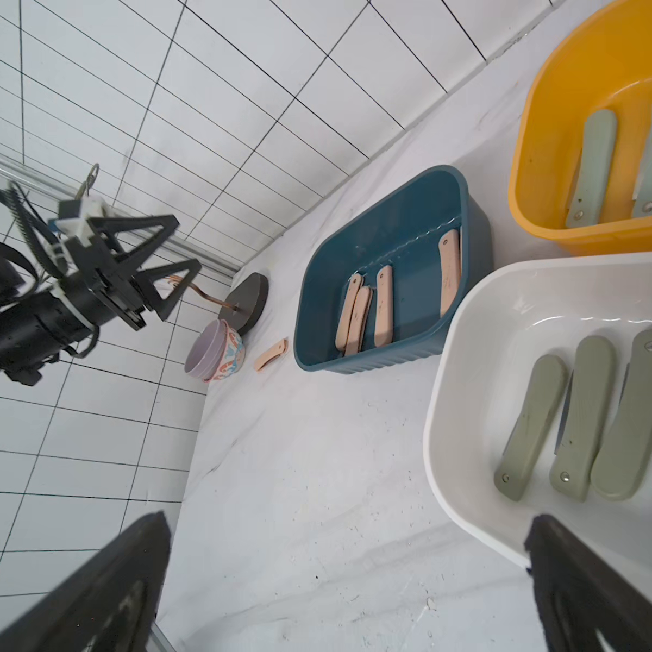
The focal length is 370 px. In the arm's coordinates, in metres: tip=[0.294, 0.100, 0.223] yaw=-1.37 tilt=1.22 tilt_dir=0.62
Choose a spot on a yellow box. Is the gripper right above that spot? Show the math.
Yellow box: pixel (645, 46)
Spot straight below the gripper: (613, 559)
Gap right in the picture ≈ 0.132 m
Gap up in the picture ≈ 0.286 m
Picture right, in the arm's axes = (cos(yaw), sin(yaw)) = (cos(-1.37), sin(-1.37)) = (0.199, -0.980)
Picture up, in the arm's axes = (-sin(yaw), cos(yaw)) = (0.980, 0.199)
Move = gap right · picture right + gap up · picture up = 0.132 · (0.199, -0.980) + 0.286 · (0.980, 0.199) = (0.307, -0.072) m
New position = tip + move = (0.294, 0.100) + (0.307, -0.072) = (0.601, 0.028) m
Distance to move = √(0.307² + (-0.072)²) = 0.315 m
Lined up (within 0.02 m)? 0.315 ≥ 0.02, so no
